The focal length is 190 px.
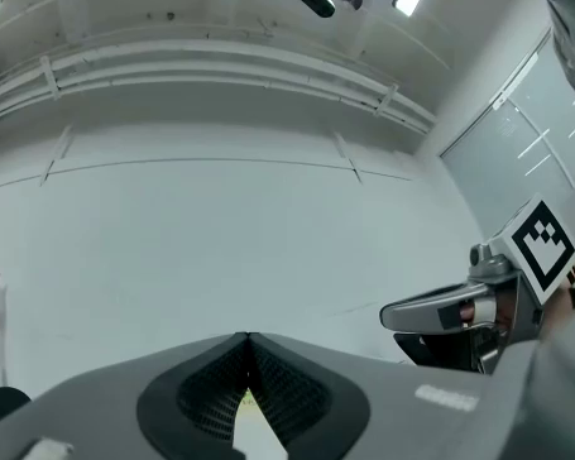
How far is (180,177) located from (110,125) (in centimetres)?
88.1

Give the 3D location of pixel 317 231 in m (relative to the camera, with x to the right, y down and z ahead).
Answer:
(0.184, 0.011, 1.176)

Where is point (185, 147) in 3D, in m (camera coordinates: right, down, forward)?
(-0.669, -0.583, 1.125)

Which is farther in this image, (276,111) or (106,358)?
(276,111)

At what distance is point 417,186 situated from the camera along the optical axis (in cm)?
201.6

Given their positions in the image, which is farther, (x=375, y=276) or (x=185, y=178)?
(x=375, y=276)

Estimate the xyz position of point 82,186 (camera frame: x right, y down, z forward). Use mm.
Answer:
(-1207, -302, 734)

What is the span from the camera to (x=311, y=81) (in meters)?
1.41

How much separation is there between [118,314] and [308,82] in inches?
79.21

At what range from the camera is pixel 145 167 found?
0.95 metres

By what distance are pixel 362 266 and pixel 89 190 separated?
5.726ft

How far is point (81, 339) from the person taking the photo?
1.467ft

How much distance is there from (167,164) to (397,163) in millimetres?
2261

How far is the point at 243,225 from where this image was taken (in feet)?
3.32

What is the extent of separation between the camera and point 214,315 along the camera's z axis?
75.3 cm

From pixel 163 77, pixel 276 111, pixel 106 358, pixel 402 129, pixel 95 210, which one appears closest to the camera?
pixel 106 358

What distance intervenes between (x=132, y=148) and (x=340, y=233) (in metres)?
1.51

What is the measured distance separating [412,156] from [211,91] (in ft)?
8.37

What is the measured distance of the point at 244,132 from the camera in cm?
139.0

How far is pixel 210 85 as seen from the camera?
5.337 ft

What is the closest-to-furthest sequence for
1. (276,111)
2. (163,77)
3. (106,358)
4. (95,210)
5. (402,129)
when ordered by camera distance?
(106,358)
(95,210)
(163,77)
(276,111)
(402,129)

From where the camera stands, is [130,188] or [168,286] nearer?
[168,286]

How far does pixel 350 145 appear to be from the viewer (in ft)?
5.96
